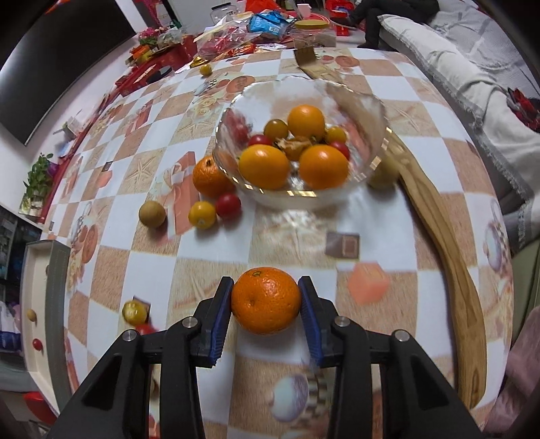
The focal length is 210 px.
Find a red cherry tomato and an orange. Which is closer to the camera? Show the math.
Red cherry tomato: pixel (227, 205), depth ≈ 15.2 cm
Orange: pixel (265, 296), depth ≈ 9.8 cm
Compare the depths: 9.8 < 15.2
Closer to the camera: orange
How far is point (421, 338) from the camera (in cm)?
10.0
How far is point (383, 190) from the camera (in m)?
0.146
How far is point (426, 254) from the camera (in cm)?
12.0
